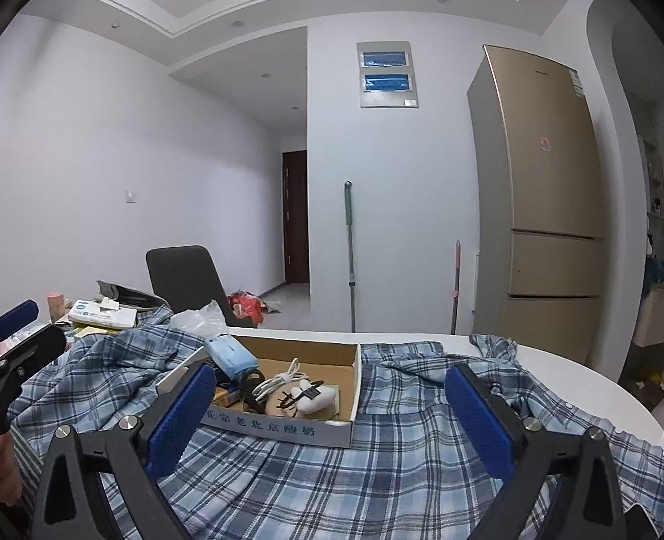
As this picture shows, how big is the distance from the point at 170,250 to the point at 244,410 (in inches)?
37.00

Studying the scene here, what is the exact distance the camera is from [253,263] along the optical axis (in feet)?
11.34

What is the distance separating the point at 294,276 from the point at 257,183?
64.17 inches

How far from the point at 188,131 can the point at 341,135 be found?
5.261 ft

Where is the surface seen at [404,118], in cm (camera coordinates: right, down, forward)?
(40.6, -84.7, 132.9)

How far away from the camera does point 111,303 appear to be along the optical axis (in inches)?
19.41

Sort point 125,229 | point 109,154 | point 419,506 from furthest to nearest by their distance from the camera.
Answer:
point 125,229 → point 109,154 → point 419,506

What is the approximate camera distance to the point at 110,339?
13.11 inches

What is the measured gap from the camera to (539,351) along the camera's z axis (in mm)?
412

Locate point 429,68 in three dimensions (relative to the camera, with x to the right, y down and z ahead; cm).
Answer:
(57.8, -120.7, 123.1)

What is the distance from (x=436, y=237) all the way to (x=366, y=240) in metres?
0.38

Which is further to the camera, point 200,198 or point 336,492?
point 200,198

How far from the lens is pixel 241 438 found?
0.25 meters

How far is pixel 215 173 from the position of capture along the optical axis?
2565 mm

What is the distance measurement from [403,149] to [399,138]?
0.227 ft

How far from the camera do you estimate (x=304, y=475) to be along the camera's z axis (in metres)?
0.20

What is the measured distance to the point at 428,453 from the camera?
0.21 meters

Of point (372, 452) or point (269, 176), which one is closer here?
point (372, 452)

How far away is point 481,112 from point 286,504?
1.52 metres

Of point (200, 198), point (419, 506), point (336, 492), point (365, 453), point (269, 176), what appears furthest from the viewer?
point (269, 176)

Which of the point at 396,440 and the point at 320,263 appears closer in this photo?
the point at 396,440

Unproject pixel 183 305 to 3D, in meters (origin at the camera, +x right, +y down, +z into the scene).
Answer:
(-0.633, 0.143, 1.041)

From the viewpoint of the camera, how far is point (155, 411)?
0.220 ft
